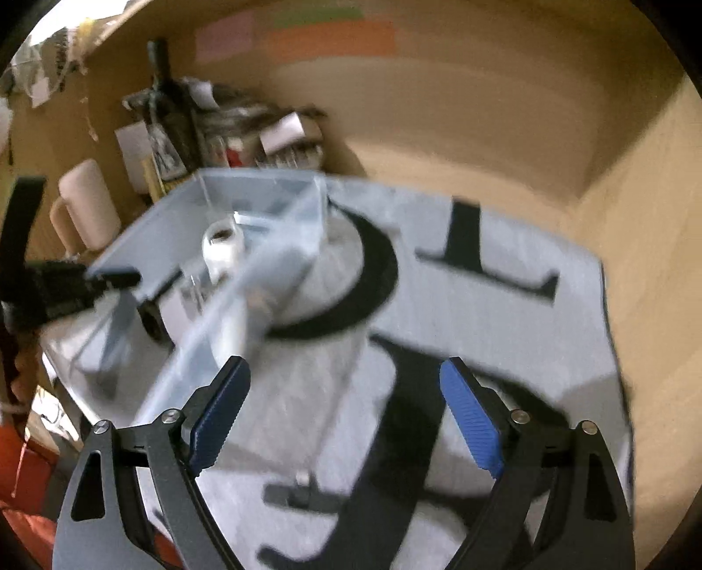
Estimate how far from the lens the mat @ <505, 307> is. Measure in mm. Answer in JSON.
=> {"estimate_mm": 225}
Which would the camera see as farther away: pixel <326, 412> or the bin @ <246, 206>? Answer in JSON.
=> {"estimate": "bin @ <246, 206>"}
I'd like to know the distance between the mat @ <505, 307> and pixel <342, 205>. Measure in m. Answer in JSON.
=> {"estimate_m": 0.229}
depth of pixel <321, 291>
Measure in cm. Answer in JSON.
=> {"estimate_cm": 24.2}
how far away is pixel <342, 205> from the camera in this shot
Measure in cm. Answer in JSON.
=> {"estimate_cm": 33.8}
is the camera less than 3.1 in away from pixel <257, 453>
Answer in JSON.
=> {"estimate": false}
